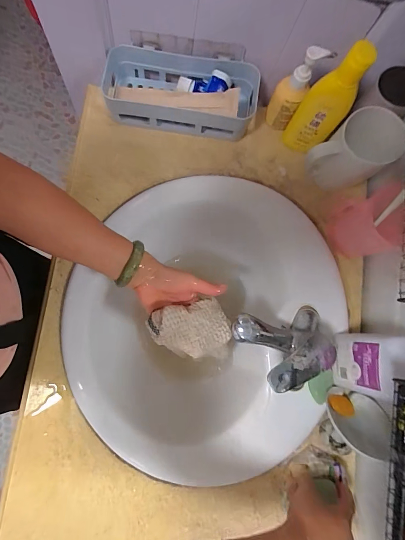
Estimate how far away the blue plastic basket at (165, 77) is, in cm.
52.2
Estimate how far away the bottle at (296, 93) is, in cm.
48.7
